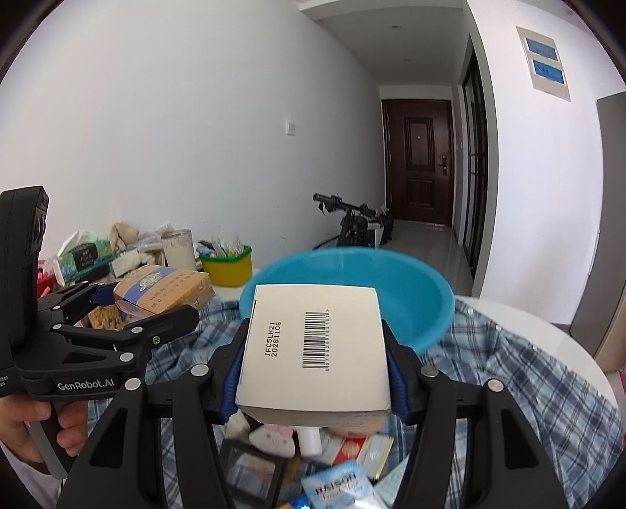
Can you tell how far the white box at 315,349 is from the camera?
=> 88mm
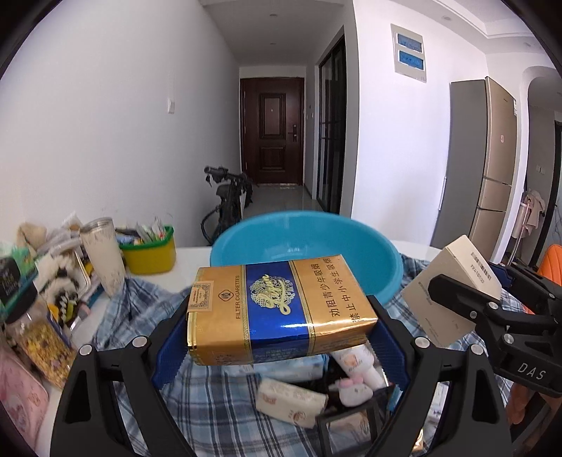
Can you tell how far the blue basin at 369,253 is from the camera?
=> 430mm
